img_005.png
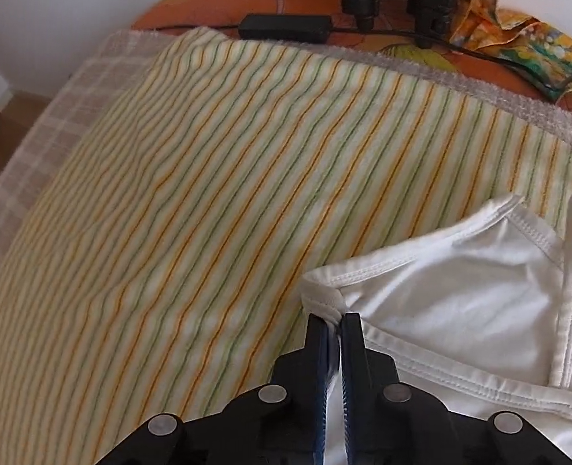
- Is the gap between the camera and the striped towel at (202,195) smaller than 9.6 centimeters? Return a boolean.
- false
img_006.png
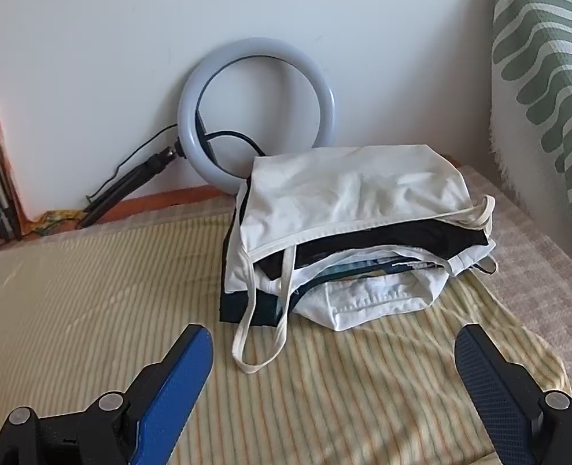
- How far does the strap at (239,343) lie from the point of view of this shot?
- around 31 centimeters
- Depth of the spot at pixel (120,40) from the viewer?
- around 47 centimeters
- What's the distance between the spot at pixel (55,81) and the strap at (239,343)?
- around 54 centimeters
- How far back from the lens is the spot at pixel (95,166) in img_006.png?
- around 58 centimeters
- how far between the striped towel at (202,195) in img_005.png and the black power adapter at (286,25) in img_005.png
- around 14 centimeters
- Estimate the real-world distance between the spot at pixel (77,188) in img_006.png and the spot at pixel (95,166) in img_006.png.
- around 6 centimeters
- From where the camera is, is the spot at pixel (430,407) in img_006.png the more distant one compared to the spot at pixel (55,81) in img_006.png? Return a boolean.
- false
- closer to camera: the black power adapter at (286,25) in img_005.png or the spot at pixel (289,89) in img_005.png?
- the spot at pixel (289,89) in img_005.png
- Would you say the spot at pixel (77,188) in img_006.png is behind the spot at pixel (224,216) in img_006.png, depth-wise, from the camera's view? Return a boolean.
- true
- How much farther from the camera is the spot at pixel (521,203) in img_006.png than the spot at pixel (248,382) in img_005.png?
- 35 centimeters
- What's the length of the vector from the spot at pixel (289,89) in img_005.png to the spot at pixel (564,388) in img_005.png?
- around 19 centimeters
